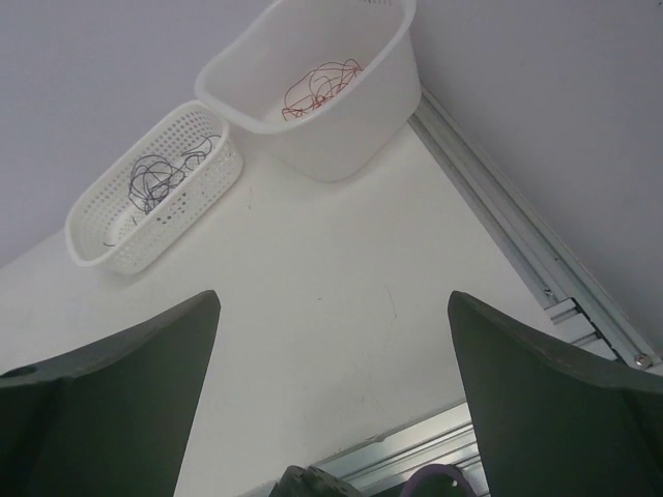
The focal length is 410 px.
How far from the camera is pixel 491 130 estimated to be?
0.509 m

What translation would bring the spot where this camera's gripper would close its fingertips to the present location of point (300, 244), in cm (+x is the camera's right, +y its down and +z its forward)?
(-5.3, -2.4, 46.2)

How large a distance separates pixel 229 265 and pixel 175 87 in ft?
1.330

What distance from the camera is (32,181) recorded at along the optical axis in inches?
33.55

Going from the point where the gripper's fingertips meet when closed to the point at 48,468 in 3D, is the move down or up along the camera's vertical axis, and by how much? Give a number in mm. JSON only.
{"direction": "down", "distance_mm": 18}

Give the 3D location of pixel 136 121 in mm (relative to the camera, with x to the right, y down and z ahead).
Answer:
(-414, -261, 826)

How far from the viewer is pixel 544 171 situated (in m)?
0.432

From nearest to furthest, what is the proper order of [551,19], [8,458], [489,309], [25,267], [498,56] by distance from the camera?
[8,458] < [489,309] < [551,19] < [498,56] < [25,267]

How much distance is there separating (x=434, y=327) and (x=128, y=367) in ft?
1.344

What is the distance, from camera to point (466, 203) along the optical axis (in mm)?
535

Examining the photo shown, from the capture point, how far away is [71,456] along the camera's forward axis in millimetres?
68

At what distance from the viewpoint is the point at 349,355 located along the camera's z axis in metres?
0.483

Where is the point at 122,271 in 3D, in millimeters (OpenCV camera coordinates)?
(-368, 39, 687)

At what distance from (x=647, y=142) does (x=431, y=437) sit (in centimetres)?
30.8

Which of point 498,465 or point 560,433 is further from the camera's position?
point 498,465

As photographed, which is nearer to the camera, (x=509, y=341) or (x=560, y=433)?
(x=560, y=433)

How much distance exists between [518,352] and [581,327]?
0.379 m

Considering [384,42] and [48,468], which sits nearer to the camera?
[48,468]

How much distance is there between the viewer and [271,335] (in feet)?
1.781

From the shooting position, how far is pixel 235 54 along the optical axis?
2.391ft

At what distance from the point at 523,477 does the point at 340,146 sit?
51.2 centimetres

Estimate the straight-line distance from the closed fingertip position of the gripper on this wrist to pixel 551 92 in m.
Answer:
0.315

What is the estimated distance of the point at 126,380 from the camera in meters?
0.084

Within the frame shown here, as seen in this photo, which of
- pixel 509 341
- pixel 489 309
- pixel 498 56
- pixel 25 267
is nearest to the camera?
pixel 509 341

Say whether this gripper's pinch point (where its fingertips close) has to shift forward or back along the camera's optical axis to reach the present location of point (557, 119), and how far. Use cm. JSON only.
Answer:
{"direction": "forward", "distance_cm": 21.3}

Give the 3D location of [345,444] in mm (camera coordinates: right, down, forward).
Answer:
(9, 210, 430)

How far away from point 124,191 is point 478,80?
703 mm
